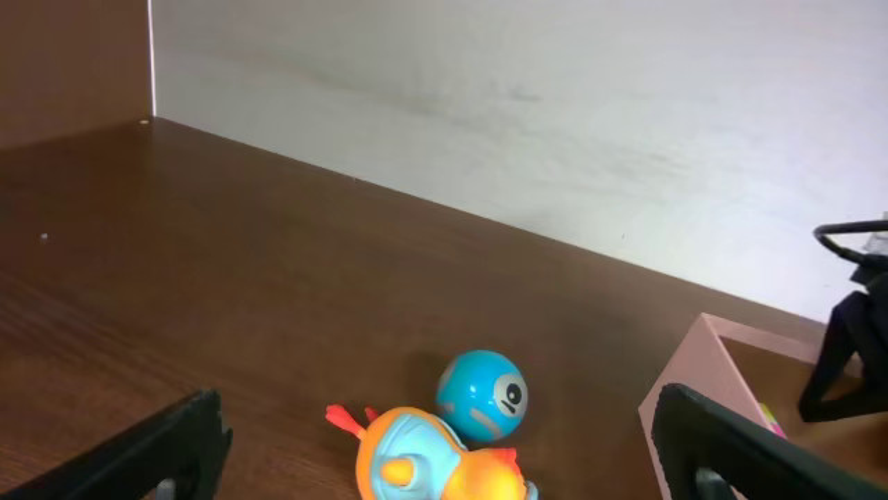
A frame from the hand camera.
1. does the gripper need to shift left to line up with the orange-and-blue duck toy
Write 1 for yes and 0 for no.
1
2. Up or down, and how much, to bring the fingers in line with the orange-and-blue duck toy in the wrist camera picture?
119 mm down
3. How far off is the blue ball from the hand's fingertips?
184 mm
